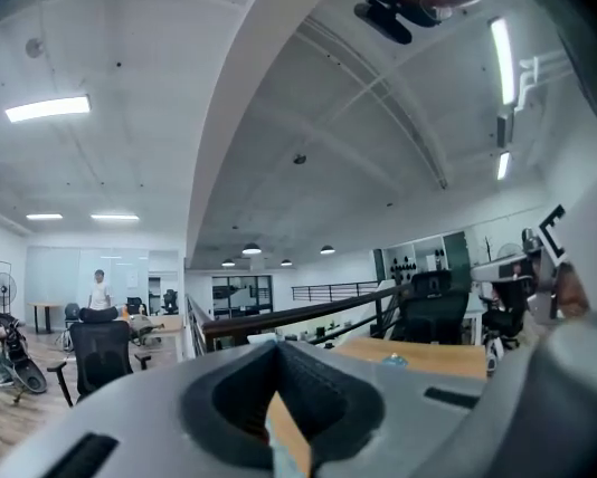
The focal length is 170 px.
Question: Tell me which of the surface at x=360, y=161 and the surface at x=176, y=120 is more distant from the lens.
Answer: The surface at x=360, y=161, I'd say.

Question: Determine whether the surface at x=405, y=212 is positioned at a distance of less than 2 metres from the camera.
Answer: no

Question: Say the depth of the surface at x=244, y=141.
Answer: 2.52 metres.

Question: What is the depth value of the surface at x=211, y=209?
Answer: Close to 4.09 metres.

